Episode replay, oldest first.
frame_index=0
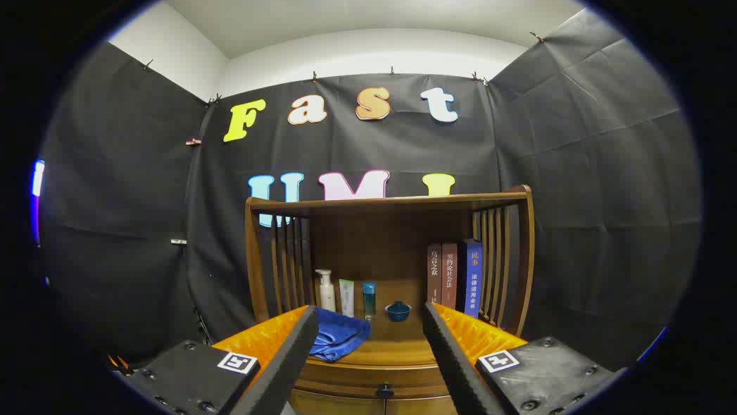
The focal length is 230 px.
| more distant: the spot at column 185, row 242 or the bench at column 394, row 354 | the spot at column 185, row 242 |
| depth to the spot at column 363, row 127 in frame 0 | 114.6cm |
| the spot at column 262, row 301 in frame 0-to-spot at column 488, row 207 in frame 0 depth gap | 10.5cm |
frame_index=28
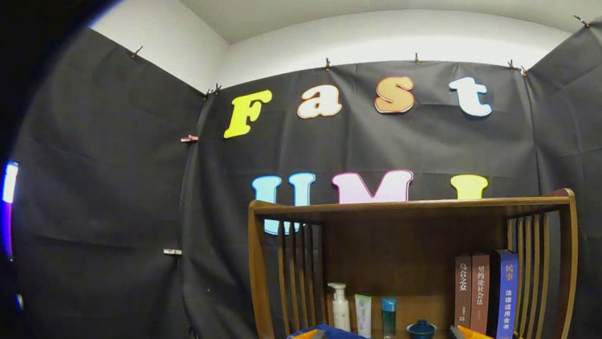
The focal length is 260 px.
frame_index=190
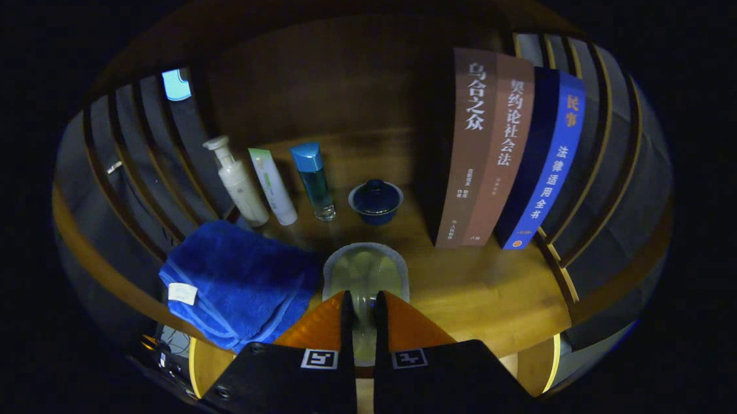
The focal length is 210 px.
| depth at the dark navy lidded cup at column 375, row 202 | 28.8cm |
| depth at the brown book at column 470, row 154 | 16.7cm |
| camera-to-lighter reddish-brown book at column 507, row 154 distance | 15.9cm |
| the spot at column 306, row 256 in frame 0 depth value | 71.4cm |
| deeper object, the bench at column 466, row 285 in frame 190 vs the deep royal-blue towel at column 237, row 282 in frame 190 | the bench |
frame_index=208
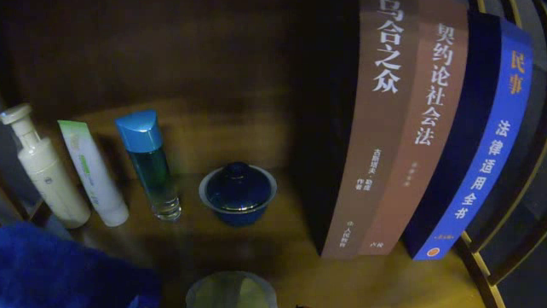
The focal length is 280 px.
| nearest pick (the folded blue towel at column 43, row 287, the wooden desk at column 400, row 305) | the folded blue towel |
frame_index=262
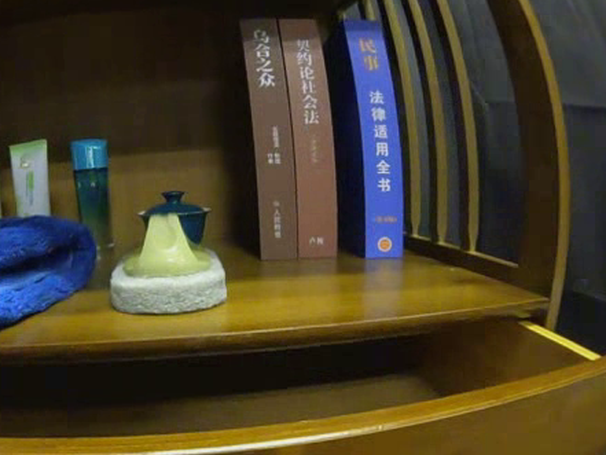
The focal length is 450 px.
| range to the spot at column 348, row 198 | 44.2cm |
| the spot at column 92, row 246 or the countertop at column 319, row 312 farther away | the spot at column 92, row 246 |
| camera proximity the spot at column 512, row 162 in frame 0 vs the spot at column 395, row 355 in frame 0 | the spot at column 395, row 355 in frame 0 |
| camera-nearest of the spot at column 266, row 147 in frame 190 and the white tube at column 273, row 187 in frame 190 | the white tube at column 273, row 187 in frame 190 |
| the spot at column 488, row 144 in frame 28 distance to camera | 94.9cm |
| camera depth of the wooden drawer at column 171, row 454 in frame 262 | 11.6cm |
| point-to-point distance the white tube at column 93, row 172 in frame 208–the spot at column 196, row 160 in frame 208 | 14.4cm |
